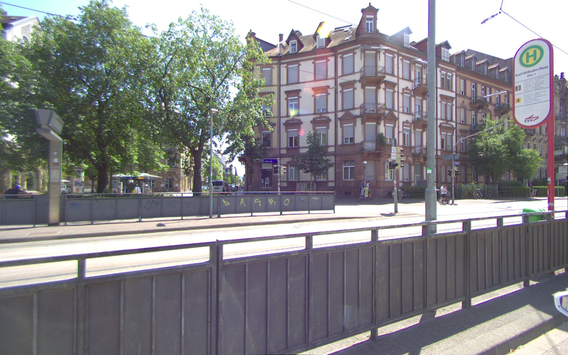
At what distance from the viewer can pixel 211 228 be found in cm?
929

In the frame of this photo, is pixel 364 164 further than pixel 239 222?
Yes

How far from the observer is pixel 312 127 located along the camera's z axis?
32.9 meters

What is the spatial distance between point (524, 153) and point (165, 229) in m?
38.4

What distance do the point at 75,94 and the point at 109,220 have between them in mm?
10109

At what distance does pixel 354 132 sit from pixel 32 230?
27.3 metres

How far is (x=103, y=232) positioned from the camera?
8.17 meters

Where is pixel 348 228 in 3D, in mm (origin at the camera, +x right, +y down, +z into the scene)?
(2020, 1520, 9464)

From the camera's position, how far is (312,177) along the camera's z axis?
3285 centimetres

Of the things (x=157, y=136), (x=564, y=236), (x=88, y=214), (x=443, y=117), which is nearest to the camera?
(x=564, y=236)

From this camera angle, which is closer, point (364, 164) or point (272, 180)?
point (364, 164)

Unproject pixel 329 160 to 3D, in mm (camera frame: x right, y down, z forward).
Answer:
(4751, -2037, 32196)

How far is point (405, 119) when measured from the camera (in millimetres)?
32491

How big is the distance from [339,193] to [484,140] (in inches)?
706

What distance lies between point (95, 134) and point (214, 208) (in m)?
13.3

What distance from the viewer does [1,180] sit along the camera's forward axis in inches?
1189

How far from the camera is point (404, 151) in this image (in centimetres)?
3250

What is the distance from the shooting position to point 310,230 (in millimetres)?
9177

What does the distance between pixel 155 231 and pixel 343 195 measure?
23730 millimetres

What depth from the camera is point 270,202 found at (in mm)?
12952

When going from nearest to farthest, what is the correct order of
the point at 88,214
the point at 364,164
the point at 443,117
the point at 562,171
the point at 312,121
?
the point at 88,214 < the point at 364,164 < the point at 312,121 < the point at 443,117 < the point at 562,171

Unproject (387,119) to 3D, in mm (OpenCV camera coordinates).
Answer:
(10724, -6189, 30926)

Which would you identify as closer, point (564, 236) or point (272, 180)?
point (564, 236)
